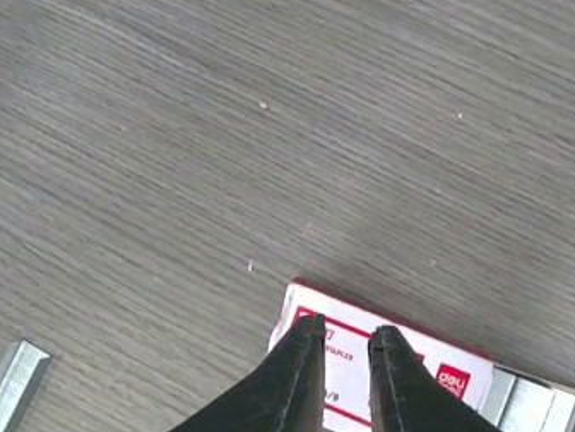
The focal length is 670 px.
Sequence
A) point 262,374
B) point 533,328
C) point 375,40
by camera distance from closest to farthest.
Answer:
1. point 262,374
2. point 533,328
3. point 375,40

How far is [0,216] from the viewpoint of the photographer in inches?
9.71

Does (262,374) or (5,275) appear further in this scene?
(5,275)

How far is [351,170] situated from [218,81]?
5.6 cm

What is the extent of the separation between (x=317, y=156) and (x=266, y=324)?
58 mm

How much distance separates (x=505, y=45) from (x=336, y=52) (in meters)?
0.056

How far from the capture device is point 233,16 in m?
0.237

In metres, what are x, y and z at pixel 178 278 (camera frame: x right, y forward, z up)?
(-0.036, 0.231, -0.021)

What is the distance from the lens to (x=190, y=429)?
0.086 metres

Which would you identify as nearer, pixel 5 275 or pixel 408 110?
pixel 408 110

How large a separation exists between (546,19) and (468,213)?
6.9cm

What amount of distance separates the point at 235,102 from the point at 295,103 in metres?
0.021

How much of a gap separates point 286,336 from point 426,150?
107mm

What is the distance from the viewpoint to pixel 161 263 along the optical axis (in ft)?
0.763

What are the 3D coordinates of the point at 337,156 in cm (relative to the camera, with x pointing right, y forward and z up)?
(1.7, 22.4, 1.9)

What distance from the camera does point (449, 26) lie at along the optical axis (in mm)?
221

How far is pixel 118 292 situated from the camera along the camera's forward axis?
235 mm

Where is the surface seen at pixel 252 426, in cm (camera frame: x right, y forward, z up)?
(-0.4, 8.7, -2.7)

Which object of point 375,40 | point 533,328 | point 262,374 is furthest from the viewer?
point 375,40

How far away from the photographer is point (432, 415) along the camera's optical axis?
8.8cm

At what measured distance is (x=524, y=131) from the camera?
21.3 centimetres

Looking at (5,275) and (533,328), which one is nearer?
(533,328)

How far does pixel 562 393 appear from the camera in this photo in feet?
0.647
